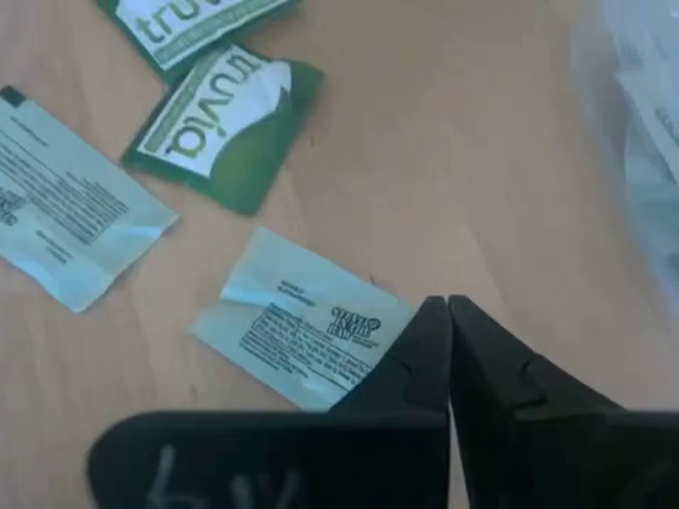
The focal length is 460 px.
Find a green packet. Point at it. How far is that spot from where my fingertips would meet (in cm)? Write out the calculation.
Where the fingertips would meet: at (442, 332), depth: about 10.9 cm
Green packet: at (217, 136), depth: about 13.2 cm
Ahead = object depth - fingertip depth = 13.2 - 10.9 = 2.3 cm
Right of the fingertips: about -6.3 cm
Down from the fingertips: about -5.2 cm
Total distance = sqrt(ahead^2 + right^2 + down^2) = sqrt(2.3^2 + (-6.3)^2 + (-5.2)^2) = 8.5 cm
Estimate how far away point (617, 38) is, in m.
0.170
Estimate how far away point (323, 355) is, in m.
0.119
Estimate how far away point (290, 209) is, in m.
0.130
